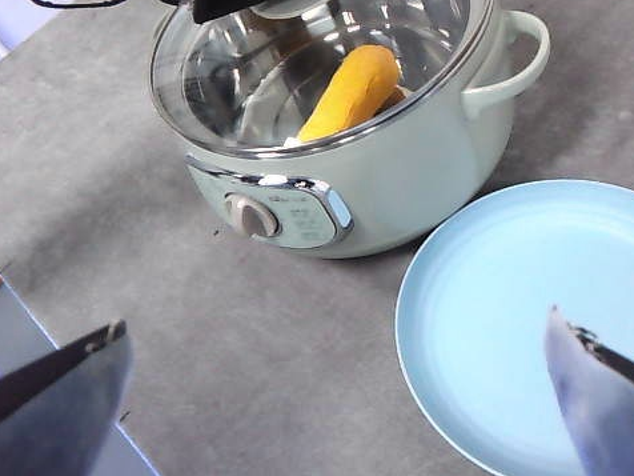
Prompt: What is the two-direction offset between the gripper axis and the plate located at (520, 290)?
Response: 4.6 inches right, 4.5 inches down

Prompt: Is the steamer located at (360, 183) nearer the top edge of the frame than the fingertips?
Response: Yes

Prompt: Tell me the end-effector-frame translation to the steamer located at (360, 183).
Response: 0.4 inches right, 1.5 inches down, 9.1 inches forward

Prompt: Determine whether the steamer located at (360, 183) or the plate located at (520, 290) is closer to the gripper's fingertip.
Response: The steamer

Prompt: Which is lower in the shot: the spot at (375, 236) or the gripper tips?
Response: The gripper tips

